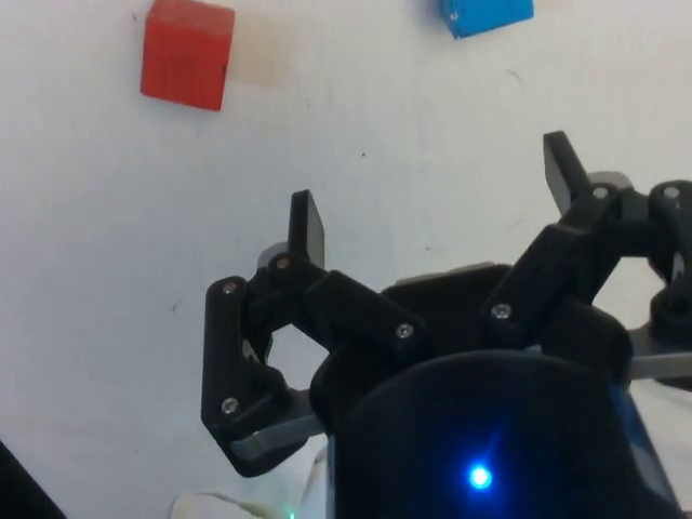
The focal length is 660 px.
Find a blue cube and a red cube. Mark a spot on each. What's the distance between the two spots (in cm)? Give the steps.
Blue cube: pixel (469, 21), depth: about 38.9 cm
Red cube: pixel (188, 35), depth: about 38.4 cm
Gap across the image: about 16.4 cm
Depth gap = 38.9 - 38.4 = 0.5 cm
Straight-line distance = sqrt(gap across the image^2 + depth gap^2) = sqrt(16.4^2 + 0.5^2) = 16.4 cm
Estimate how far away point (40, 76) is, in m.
0.443
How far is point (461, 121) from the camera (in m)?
0.484
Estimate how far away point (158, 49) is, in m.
0.387
